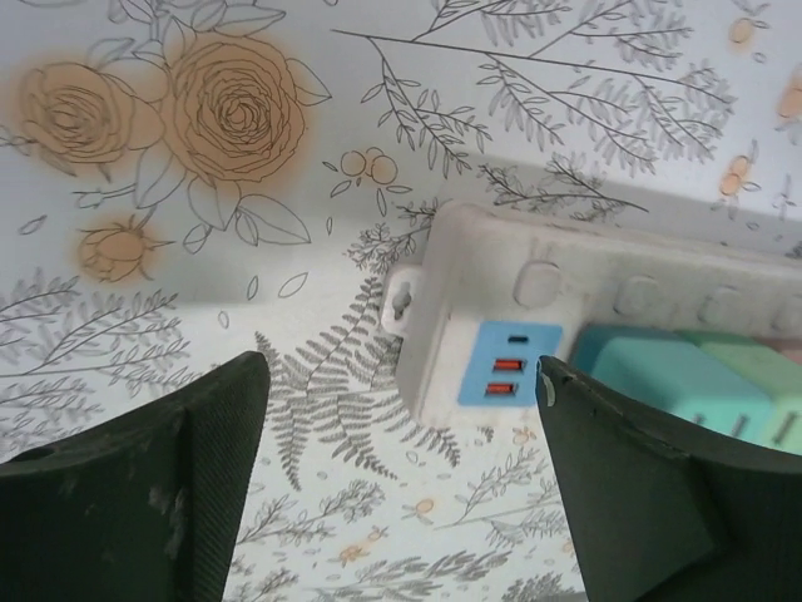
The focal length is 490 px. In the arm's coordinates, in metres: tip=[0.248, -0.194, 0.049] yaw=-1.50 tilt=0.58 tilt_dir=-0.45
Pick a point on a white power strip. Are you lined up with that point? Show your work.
White power strip: pixel (528, 272)
Spot straight below the gripper: (369, 315)
Offset right in the picture ≈ 0.046 m
Offset up in the picture ≈ 0.023 m
Picture right, in the arm's axes = (cos(yaw), sin(yaw)) = (cos(-1.50), sin(-1.50)) = (0.071, -0.997)
Picture up, in the arm's axes = (-sin(yaw), cos(yaw)) = (0.997, 0.071)
Move = offset right · picture right + offset up · picture up = 0.046 · (0.071, -0.997) + 0.023 · (0.997, 0.071) = (0.026, -0.044) m
Goal = tip + move = (0.248, -0.194) + (0.026, -0.044) = (0.274, -0.238) m
Length of the move = √(0.026² + (-0.044)²) = 0.051 m
Lined up (within 0.02 m)? 0.051 ≥ 0.02, so no
